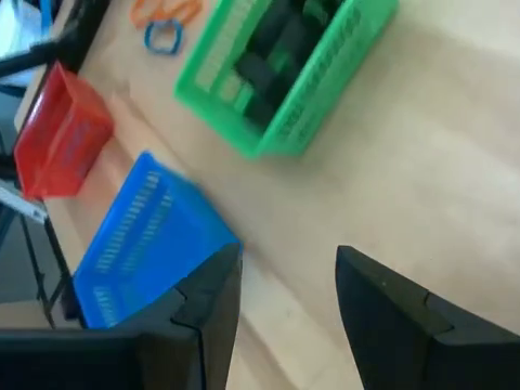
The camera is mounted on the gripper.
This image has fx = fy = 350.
Prompt: Pushing the red basket at (x=67, y=129) leftward: does that bring it nearer the image centre?
Response: no

Prompt: To find the red basket at (x=67, y=129) in a copy of this photo rotated 180 degrees, should you look on the right or left?
Response: right

Prompt: Right or left: which direction should I push the blue basket at (x=164, y=231) to widen its gap from the photo's centre line?
Response: left

Prompt: If the camera panned right, would the blue basket at (x=164, y=231)'s distance from the centre of the view grow?
Response: yes

